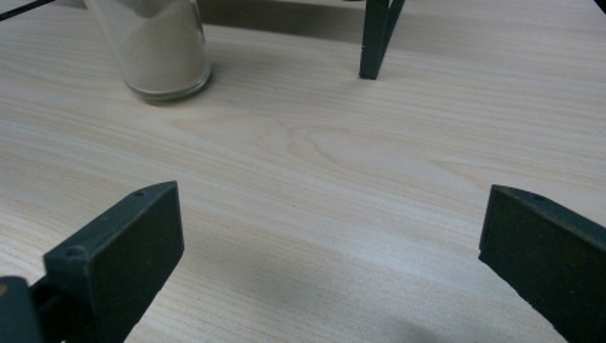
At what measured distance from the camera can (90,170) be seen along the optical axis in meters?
0.221

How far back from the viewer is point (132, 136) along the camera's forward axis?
0.812 ft

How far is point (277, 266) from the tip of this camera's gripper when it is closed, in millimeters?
76

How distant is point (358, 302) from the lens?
15.5 centimetres

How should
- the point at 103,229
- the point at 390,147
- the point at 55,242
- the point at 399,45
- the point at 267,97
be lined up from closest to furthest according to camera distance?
1. the point at 103,229
2. the point at 55,242
3. the point at 390,147
4. the point at 267,97
5. the point at 399,45

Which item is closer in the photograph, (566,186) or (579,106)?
(566,186)

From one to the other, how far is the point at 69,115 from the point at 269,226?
217mm

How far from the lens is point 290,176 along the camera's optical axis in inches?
8.46

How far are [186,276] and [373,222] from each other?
110 millimetres

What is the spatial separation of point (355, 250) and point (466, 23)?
1.192ft

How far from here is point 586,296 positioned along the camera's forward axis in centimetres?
6.6

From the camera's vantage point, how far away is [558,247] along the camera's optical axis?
72 millimetres

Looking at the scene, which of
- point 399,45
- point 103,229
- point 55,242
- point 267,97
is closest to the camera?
point 103,229

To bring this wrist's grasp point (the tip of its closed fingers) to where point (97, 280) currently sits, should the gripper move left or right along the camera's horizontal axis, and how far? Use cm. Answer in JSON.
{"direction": "left", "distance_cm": 4.6}

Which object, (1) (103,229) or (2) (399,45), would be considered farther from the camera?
(2) (399,45)

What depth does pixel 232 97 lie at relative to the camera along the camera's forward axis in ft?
0.927

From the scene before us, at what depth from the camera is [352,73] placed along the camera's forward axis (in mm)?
308

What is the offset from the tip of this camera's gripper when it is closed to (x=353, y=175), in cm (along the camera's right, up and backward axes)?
(2.6, 0.4, -10.2)

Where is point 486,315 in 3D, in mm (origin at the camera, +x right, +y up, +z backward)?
(89, -70, -149)

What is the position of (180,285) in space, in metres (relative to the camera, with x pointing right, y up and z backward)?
(-0.064, -0.060, -0.162)

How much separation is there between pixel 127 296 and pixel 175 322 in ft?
0.329

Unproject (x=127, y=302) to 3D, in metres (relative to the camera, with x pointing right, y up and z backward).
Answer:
(-0.036, -0.027, -0.064)

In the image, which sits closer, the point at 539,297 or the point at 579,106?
the point at 539,297

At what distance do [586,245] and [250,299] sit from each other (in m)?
0.135

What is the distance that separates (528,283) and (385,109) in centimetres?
20.3

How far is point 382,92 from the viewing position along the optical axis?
0.285m

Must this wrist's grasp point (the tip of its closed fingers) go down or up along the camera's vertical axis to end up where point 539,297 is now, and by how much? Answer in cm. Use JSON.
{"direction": "down", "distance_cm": 2.6}
